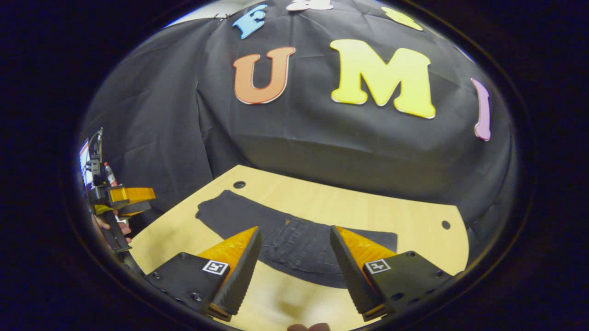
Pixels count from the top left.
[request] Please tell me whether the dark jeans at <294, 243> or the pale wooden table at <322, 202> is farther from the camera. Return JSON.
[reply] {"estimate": "pale wooden table"}
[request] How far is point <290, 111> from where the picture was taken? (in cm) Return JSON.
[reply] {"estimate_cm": 51.8}
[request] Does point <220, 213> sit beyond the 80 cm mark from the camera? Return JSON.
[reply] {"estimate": false}
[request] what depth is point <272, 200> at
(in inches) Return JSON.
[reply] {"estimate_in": 20.2}
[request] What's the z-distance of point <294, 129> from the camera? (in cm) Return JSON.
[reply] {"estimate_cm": 54.0}
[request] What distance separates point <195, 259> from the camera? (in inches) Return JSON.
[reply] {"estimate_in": 2.5}
